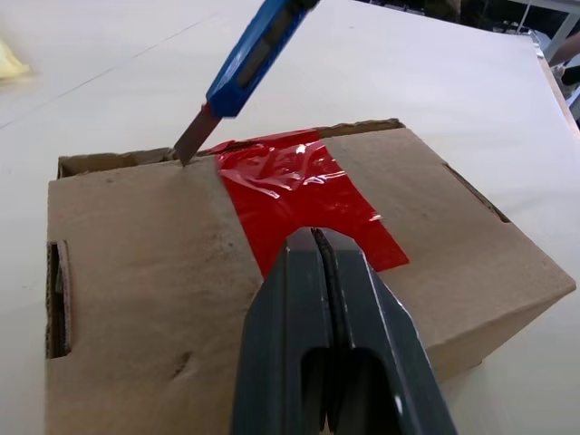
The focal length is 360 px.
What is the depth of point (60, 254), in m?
0.105
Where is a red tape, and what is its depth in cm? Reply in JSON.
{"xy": [285, 181], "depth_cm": 13.3}
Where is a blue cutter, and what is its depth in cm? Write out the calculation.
Position in the image: (276, 20)
Edge pixels: (224, 63), (256, 86)
Size in the image = √((256 − 224)² + (86 − 63)²) = 39 px
True size ≈ 1.3 cm
Depth = focal length × true size ÷ size in the image = 360 × 1.3 ÷ 39 = 12.0 cm
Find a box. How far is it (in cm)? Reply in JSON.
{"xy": [156, 278], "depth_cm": 10.3}
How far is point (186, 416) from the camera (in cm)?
7.8
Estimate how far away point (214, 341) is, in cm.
9.0
